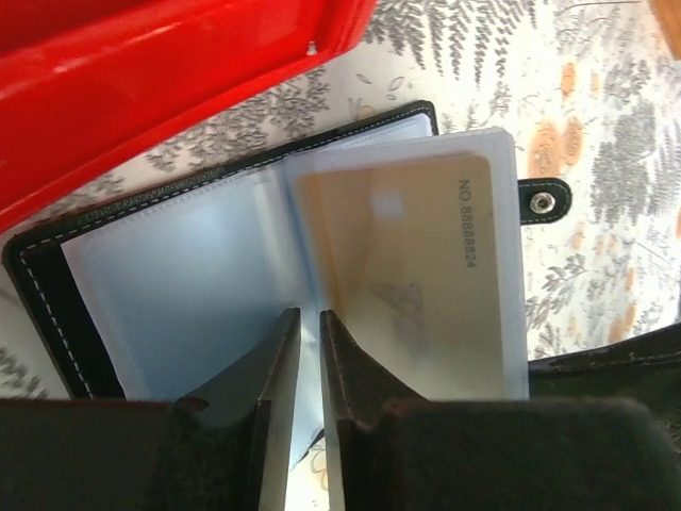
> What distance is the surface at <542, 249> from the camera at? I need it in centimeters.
28.5 cm, roughly.
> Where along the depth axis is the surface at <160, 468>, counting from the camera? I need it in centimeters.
Somewhere near 3.1 cm.
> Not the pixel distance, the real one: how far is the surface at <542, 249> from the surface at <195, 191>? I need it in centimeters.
About 23.0 cm.
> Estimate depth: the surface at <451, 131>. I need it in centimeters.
I'd estimate 20.7 cm.
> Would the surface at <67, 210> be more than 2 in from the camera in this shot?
yep
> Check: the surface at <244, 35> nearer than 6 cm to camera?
nope
